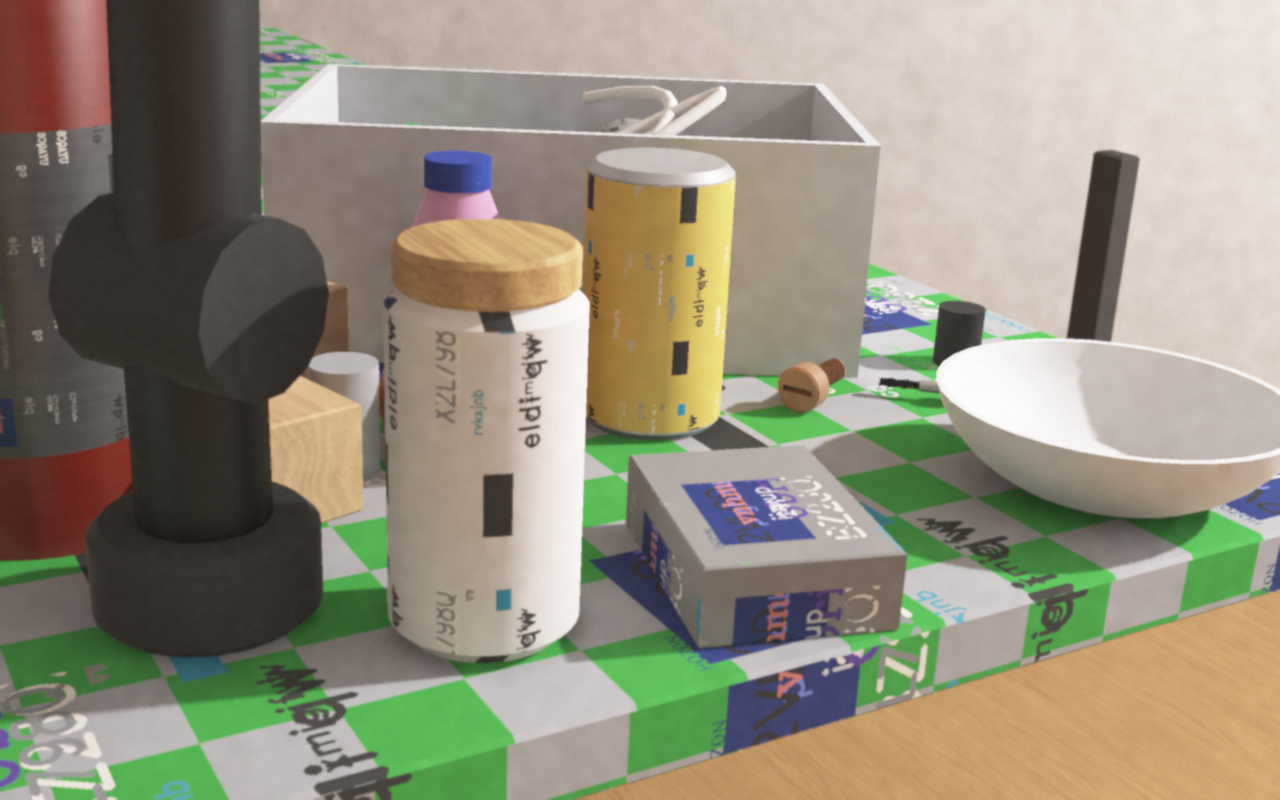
**Question:** Let me know whether the spot at 1042,479 is farther from the camera than 30 cm. Reply YES or NO.
**Answer:** YES

**Question:** Estimate the distance from the camera to the bolt at 808,384. Measure in cm.
**Answer:** 72.3

**Question:** Depth-wise, the can at 656,290 or the spot at 805,298: which comes first?
**Answer:** can at 656,290

**Question:** What's farther from the viewpoint: the spot at 1026,161 or the bowl at 1116,420?
**Answer:** spot at 1026,161

